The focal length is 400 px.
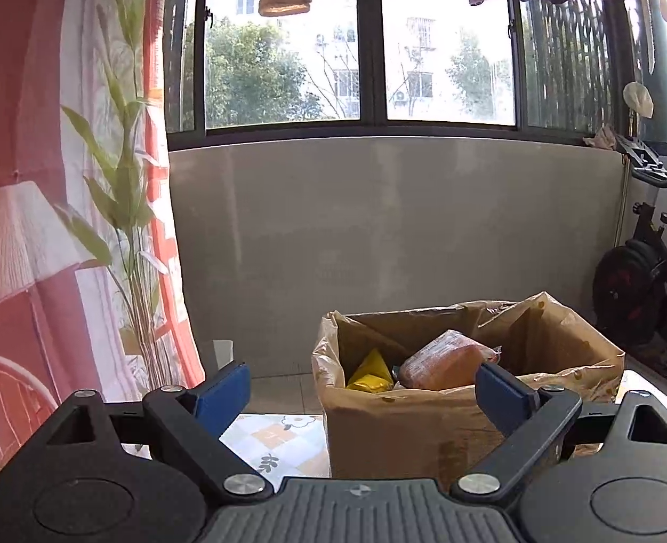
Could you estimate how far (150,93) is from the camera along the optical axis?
68.3cm

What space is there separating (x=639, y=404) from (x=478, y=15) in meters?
2.002

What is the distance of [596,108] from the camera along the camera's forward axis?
5.710ft

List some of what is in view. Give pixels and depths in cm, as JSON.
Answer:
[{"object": "cardboard box", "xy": [386, 437], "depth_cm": 32.1}, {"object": "patterned floral cloth", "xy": [274, 440], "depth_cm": 58.4}, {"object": "yellow pack", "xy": [370, 373], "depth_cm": 46.5}, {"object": "large orange-pink bag", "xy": [442, 362], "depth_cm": 40.2}]

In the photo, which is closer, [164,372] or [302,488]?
[302,488]

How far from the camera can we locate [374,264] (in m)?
1.622

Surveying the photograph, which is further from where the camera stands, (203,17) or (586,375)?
(203,17)

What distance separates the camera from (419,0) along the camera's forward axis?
1474 millimetres

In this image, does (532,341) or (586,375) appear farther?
(532,341)

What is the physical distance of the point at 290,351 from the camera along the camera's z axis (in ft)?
5.510

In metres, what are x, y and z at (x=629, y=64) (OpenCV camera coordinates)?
(1.626, -1.173, 1.549)

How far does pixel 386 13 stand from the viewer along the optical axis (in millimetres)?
1480

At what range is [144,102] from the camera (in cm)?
66.0

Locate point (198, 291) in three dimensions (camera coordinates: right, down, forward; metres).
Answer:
(-0.548, 0.079, 1.552)

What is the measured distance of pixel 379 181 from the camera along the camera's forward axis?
1.535m

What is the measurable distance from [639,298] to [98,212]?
1.903m

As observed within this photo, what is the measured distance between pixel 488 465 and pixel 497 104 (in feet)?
6.369

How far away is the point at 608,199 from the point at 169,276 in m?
1.999
